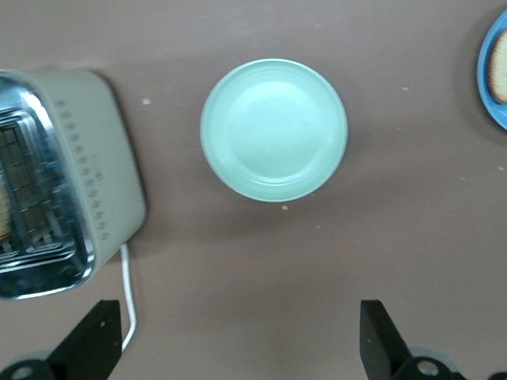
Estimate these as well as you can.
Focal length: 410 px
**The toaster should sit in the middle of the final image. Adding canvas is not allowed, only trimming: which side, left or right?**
right

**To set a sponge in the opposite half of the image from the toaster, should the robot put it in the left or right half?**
right

